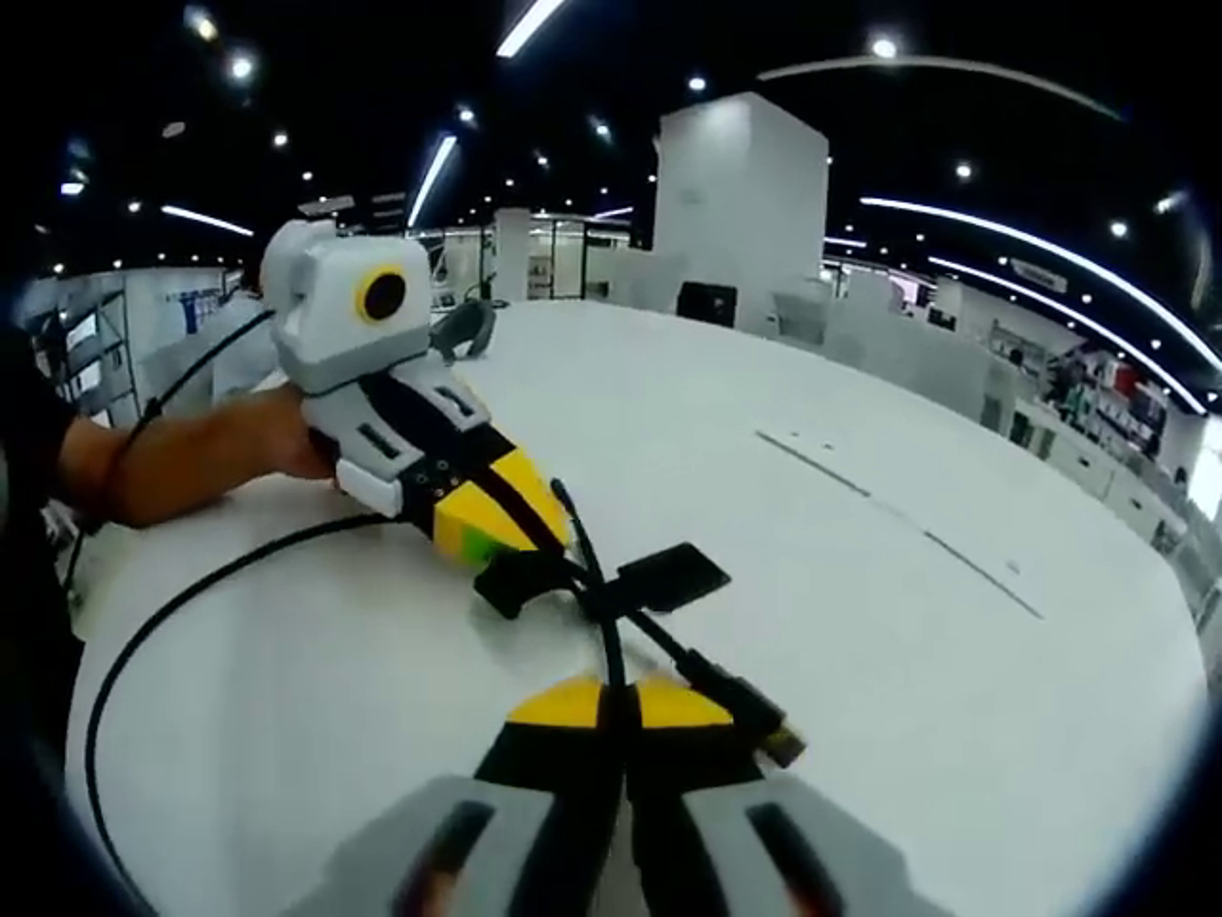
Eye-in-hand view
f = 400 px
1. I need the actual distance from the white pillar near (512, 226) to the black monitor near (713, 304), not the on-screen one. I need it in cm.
458.8 cm.
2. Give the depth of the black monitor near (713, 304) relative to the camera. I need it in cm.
245.0 cm.
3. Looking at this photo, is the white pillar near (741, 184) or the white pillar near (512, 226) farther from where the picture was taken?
The white pillar near (512, 226).
